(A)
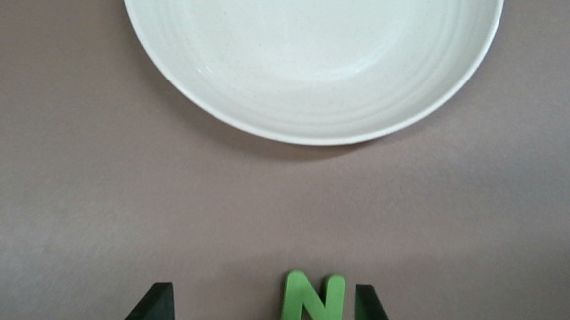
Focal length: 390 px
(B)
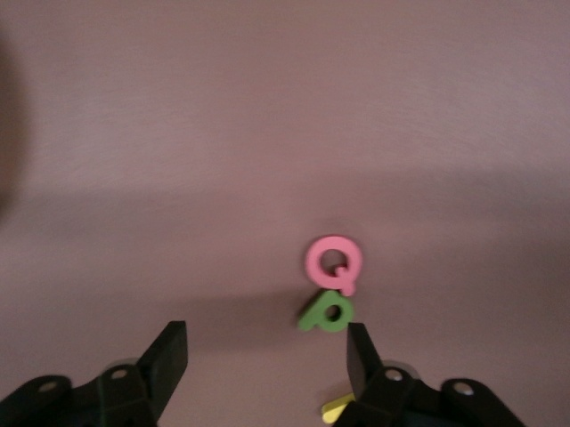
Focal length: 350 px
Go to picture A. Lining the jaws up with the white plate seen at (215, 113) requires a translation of 2 cm left and 9 cm up.
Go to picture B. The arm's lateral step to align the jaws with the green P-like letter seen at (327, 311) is 3 cm right.
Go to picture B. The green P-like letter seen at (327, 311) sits 22 cm from the camera.
